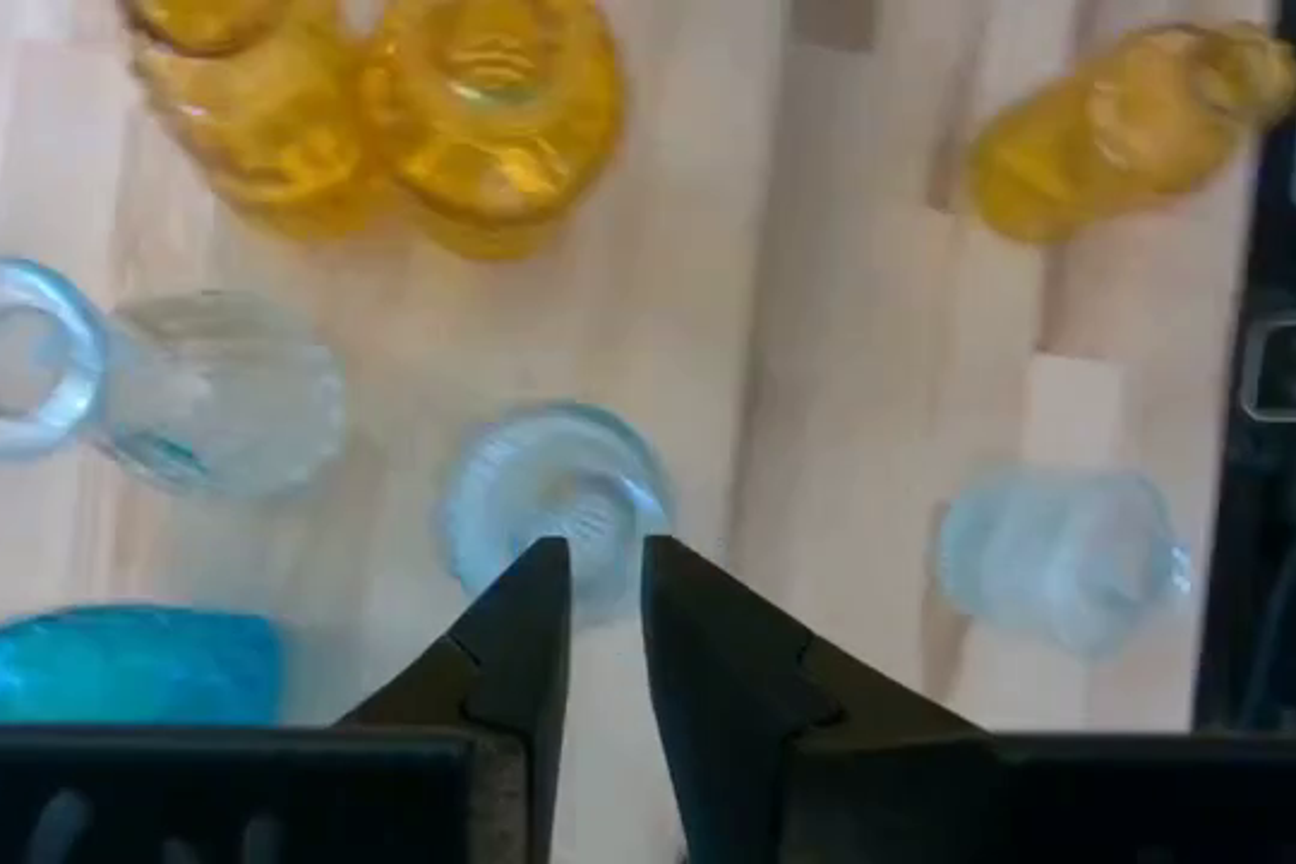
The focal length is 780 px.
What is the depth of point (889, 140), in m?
0.336
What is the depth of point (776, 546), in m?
0.333
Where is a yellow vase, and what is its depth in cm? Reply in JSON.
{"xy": [493, 75], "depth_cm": 18.3}
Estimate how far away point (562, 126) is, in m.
0.193
